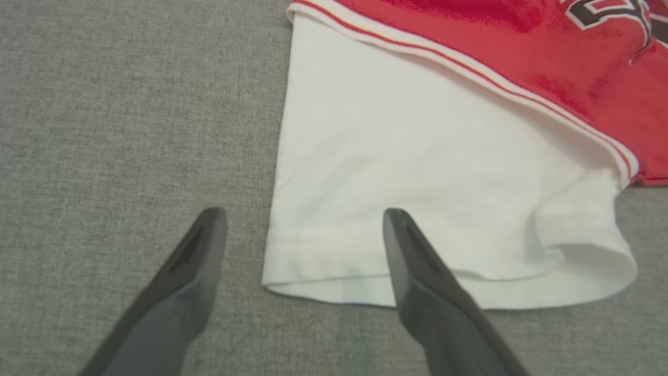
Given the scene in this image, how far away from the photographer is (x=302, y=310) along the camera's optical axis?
11.9 centimetres

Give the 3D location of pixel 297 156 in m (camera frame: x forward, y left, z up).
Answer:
(0.140, 0.013, 0.011)

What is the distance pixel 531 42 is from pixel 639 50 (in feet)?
0.203

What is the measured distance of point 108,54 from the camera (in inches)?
5.73

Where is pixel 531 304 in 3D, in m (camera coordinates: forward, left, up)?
(0.136, -0.066, -0.039)

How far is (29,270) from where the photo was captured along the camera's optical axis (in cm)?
10.3

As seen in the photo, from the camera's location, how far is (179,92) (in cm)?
14.5

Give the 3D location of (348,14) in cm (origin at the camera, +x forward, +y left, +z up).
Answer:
(18.2, -0.7, 8.0)

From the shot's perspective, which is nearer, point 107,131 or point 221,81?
point 107,131

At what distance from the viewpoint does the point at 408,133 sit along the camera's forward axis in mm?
157

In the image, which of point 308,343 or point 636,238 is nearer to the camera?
point 308,343

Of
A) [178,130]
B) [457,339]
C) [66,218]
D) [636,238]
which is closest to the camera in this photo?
[457,339]

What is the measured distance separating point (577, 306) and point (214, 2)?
0.636 ft

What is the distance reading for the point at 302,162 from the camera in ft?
0.457

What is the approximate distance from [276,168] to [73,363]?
0.280 feet

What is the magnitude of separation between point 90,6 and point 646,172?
0.252 meters

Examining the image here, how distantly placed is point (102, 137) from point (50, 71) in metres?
0.037

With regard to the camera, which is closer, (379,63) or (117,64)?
(117,64)

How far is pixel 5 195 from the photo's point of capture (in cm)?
11.0

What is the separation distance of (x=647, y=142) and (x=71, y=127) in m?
0.244

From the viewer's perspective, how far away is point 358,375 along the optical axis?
11.6 cm

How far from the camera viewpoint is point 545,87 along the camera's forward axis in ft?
0.590

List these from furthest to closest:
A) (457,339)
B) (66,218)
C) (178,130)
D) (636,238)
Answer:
1. (636,238)
2. (178,130)
3. (66,218)
4. (457,339)
